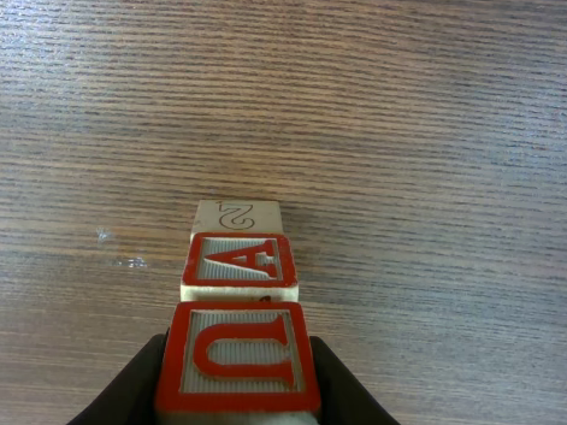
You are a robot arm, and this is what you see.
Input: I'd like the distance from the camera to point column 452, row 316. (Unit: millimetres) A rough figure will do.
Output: 182 millimeters
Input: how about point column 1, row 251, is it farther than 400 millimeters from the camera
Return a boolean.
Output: false
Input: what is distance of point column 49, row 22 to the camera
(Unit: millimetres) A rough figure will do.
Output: 119 millimeters
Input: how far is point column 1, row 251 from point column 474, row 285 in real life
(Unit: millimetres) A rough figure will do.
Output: 201 millimeters
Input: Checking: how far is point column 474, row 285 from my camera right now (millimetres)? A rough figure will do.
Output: 176 millimeters
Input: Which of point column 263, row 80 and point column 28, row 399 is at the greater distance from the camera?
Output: point column 28, row 399
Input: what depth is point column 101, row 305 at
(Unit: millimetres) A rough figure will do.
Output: 165 millimeters
